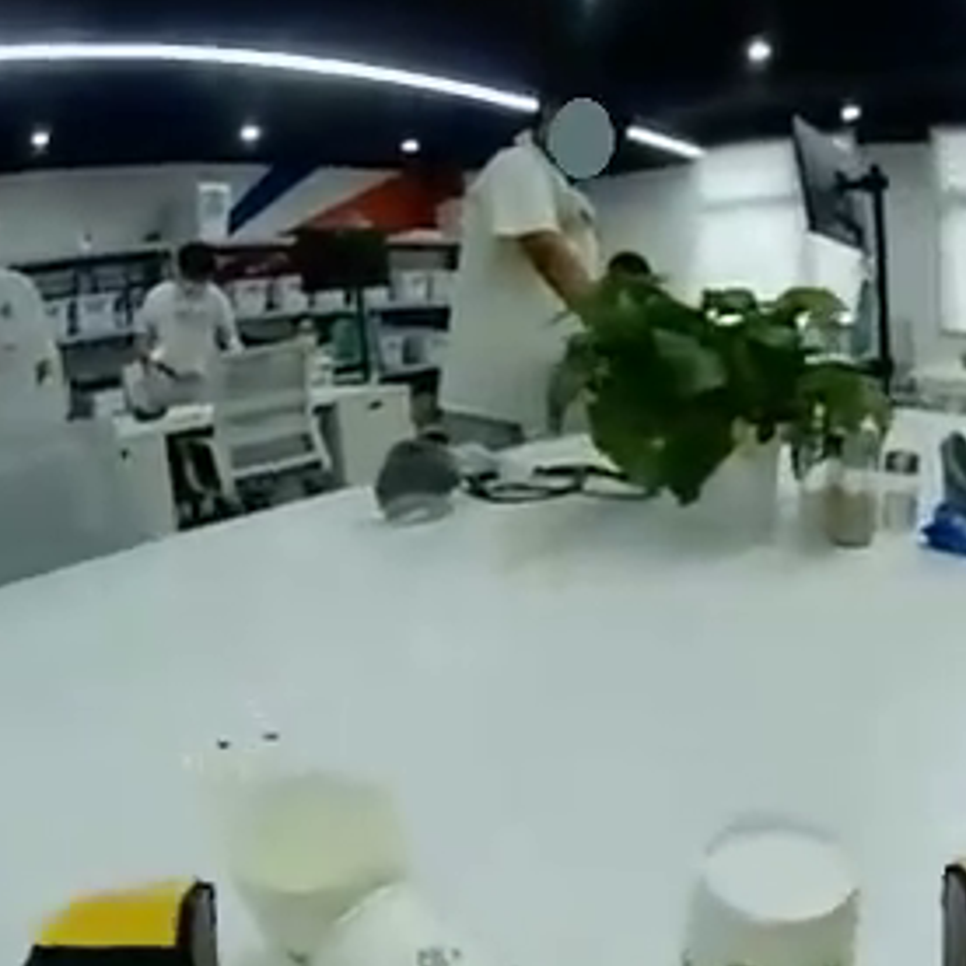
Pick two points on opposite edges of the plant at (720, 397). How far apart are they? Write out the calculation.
Real size: about 19.8 cm
Edges: (716, 469), (727, 291)
Size in pixels = sqrt((727 - 716)^2 + (469 - 291)^2) = 178 px
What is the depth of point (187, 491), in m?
2.89
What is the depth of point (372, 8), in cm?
326.4
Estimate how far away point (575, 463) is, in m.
1.27
